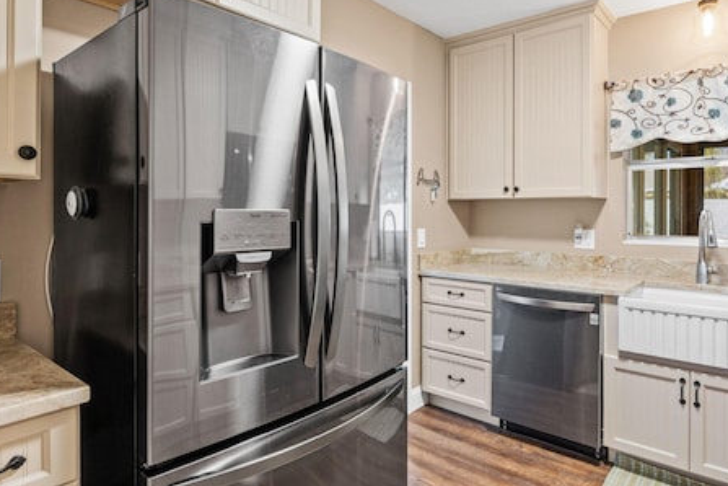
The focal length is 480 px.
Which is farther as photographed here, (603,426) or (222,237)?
(603,426)

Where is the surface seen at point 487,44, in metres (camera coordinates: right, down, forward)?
(0.83, -1.32, 3.05)

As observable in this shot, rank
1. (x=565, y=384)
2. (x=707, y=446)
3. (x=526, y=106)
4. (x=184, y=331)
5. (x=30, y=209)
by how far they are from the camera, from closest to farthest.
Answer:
1. (x=184, y=331)
2. (x=30, y=209)
3. (x=707, y=446)
4. (x=565, y=384)
5. (x=526, y=106)

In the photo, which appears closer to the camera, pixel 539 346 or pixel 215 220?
pixel 215 220

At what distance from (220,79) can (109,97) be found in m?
0.28

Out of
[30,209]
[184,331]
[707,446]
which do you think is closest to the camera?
[184,331]

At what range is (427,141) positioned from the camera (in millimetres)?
3162

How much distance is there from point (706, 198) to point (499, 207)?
1301 mm

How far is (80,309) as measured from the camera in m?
1.42

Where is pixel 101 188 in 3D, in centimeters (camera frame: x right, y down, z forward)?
(-64, -14, 127)

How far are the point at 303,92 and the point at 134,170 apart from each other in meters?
0.47

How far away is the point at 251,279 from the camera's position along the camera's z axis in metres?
1.30

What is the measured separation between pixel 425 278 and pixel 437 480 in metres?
1.19

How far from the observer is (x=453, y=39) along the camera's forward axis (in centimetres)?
324

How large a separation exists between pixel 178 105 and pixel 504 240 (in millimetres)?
2669

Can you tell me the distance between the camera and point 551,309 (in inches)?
95.4

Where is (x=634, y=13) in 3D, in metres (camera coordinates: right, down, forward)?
(1.64, -1.39, 2.67)

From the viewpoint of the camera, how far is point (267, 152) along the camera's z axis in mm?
1266

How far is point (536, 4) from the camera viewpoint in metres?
2.64

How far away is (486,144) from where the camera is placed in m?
3.11

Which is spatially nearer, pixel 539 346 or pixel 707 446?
pixel 707 446

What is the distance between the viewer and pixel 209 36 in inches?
45.5

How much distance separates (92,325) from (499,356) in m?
2.03
